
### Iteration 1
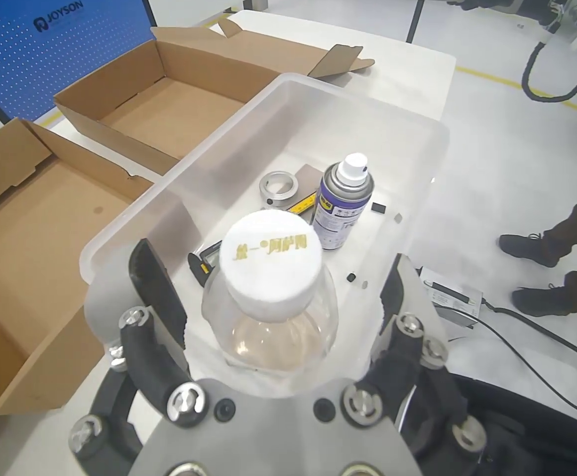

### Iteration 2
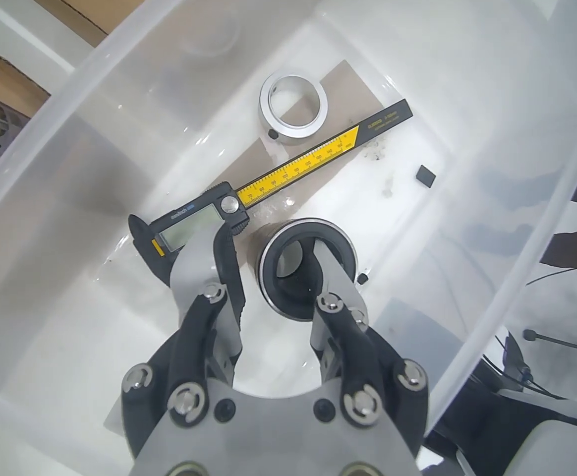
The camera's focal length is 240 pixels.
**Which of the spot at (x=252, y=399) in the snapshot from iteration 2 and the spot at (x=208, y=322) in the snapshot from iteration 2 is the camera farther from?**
the spot at (x=208, y=322) in the snapshot from iteration 2

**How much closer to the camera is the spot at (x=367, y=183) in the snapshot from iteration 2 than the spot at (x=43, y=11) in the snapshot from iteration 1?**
1115 mm

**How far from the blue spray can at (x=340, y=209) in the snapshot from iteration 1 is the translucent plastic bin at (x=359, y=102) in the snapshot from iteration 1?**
about 142 mm

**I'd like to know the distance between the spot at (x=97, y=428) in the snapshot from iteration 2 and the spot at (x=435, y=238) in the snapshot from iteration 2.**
about 311 mm

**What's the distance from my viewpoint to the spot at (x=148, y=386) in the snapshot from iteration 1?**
about 64 mm

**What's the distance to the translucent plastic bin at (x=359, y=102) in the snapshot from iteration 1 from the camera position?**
about 261 mm

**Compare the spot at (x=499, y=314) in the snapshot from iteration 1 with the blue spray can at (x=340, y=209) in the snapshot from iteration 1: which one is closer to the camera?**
the blue spray can at (x=340, y=209) in the snapshot from iteration 1

